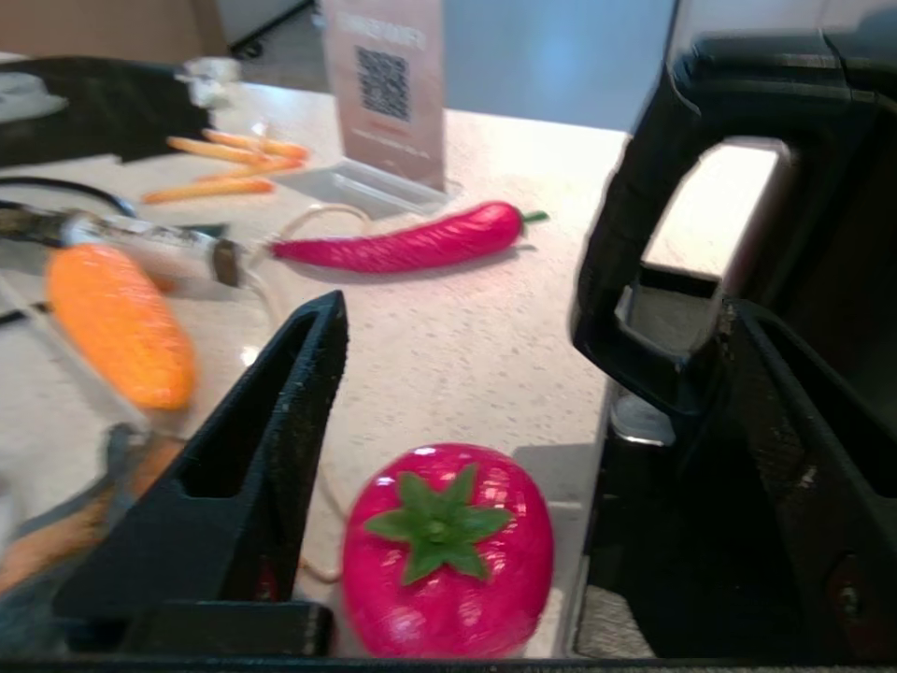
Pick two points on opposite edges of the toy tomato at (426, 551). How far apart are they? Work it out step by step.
Real span ~ 7.1 cm
Endpoints: (343, 551), (552, 551)
Span in pixels = 552 - 343 = 209 px
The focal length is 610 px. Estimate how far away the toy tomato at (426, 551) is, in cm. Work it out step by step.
Distance = focal length * real span / span in pixels = 610 * 7.1 / 209 = 20.7 cm
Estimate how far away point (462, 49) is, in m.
1.704
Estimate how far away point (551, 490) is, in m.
0.281
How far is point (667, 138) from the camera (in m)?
0.183
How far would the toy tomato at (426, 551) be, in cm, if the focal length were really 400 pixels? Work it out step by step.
Distance = focal length * real span / span in pixels = 400 * 7.1 / 209 = 13.6 cm
